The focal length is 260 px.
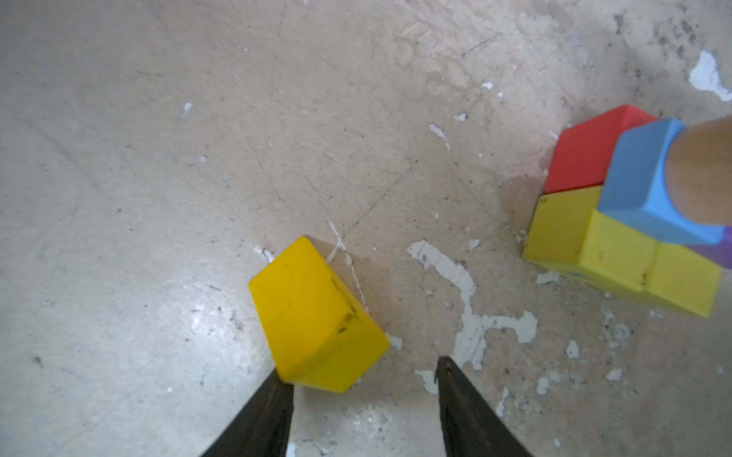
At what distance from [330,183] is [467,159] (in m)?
0.063

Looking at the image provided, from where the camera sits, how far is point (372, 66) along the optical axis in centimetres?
11.3

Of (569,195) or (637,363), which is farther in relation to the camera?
(637,363)

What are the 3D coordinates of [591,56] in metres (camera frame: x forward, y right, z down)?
(0.128, 0.113, -0.079)

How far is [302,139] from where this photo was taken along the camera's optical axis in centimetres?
10.8

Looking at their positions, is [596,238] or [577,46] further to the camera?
[577,46]

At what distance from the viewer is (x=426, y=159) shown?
0.115 m

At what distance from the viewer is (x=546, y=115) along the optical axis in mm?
124

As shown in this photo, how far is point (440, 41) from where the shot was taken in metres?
0.117

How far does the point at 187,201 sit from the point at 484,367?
0.144 meters

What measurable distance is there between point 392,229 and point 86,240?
118 millimetres

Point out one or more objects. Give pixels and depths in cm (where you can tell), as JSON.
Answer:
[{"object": "loose yellow wedge block", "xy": [317, 317]}, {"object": "red block", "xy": [586, 151], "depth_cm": 10.6}, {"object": "blue block", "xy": [641, 182], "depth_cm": 8.2}, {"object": "tan cylinder", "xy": [701, 171]}]

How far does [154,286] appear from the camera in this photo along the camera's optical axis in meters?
0.099

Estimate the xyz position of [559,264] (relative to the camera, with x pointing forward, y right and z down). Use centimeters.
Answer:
(10.2, 7.7, 1.4)

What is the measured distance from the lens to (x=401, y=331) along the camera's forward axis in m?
0.112

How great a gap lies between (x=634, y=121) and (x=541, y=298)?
76mm

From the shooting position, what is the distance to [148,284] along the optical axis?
99 millimetres
